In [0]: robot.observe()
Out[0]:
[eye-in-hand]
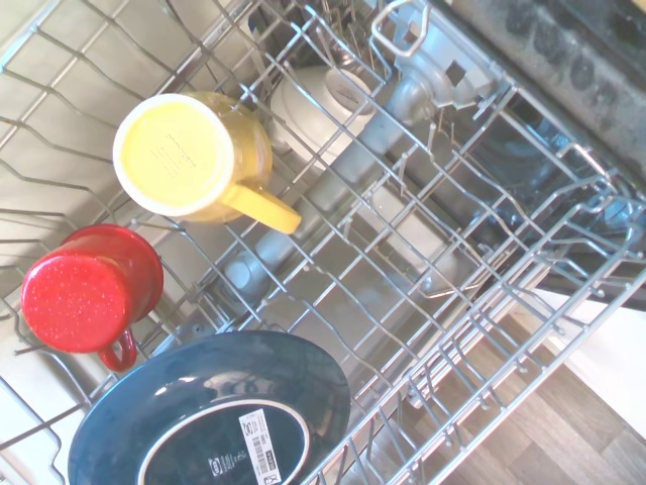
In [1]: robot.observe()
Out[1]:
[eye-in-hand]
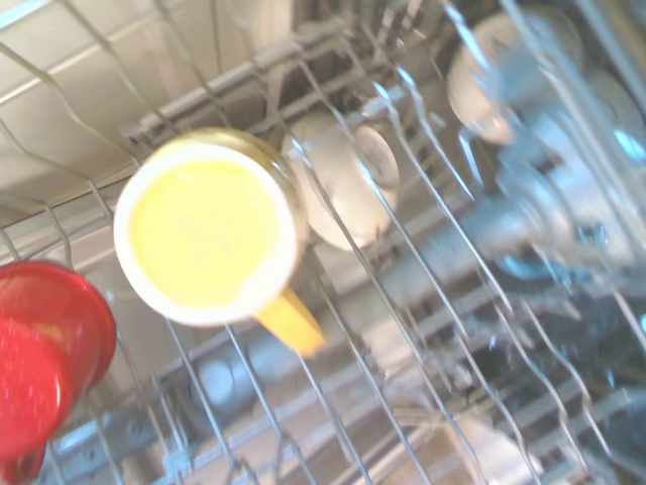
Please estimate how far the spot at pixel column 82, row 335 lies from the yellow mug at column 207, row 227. Straight line: 0.115 m.
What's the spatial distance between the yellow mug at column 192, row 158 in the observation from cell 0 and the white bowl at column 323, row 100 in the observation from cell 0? Approximately 0.158 m.
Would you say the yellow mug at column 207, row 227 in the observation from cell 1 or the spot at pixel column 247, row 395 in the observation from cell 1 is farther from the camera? The spot at pixel column 247, row 395 in the observation from cell 1, I'd say.
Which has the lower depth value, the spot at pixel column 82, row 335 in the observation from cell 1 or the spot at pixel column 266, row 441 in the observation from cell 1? That's the spot at pixel column 82, row 335 in the observation from cell 1.
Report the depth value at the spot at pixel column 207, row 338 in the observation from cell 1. It's roughly 0.408 m from the lens.
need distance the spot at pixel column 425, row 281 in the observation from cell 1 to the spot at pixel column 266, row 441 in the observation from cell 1 Close to 0.150 m.
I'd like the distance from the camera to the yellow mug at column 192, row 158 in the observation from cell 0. Looks like 0.407 m.
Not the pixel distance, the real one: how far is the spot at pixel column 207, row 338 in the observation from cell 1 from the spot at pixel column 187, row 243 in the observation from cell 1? Close to 0.146 m.
